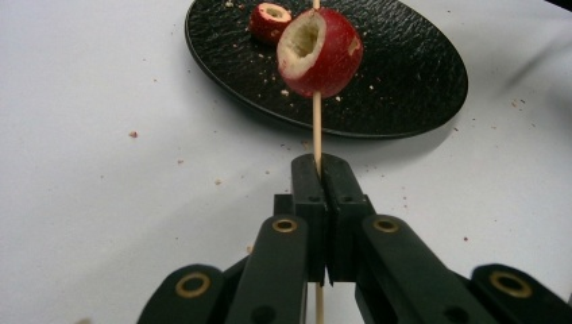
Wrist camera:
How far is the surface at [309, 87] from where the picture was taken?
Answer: 9.2 centimeters
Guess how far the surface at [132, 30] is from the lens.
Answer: 21.9 centimeters
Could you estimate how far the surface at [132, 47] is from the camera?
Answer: 20.7 centimeters
